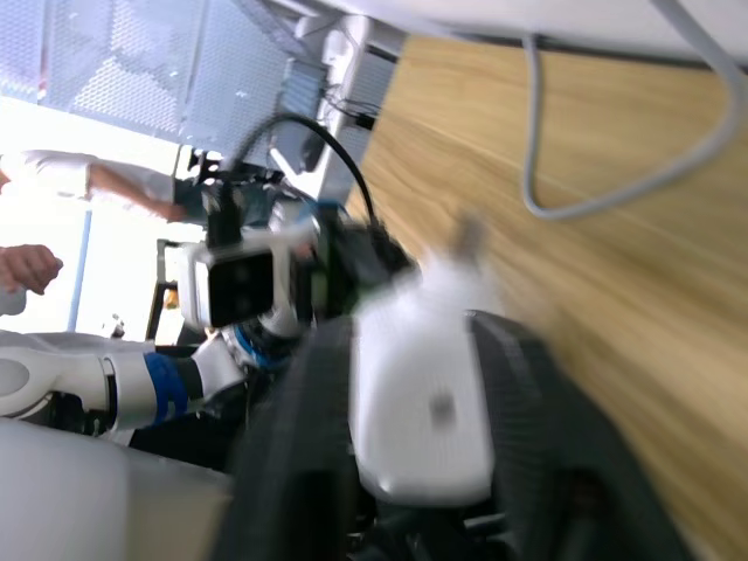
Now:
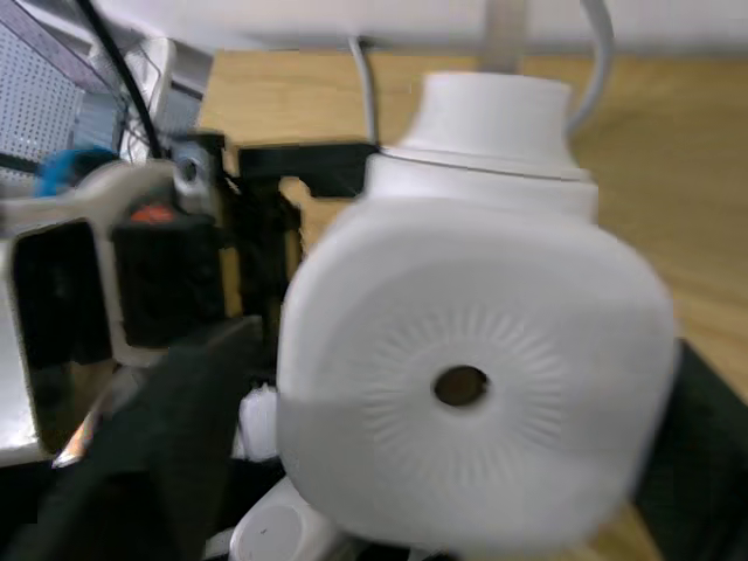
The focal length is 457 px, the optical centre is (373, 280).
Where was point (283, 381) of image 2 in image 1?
moved
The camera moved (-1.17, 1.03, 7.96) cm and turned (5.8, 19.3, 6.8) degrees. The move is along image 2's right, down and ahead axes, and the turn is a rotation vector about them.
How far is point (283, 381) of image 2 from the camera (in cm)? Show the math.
In image 1: it moved, so can't triangulate
Depth: about 7.7 cm
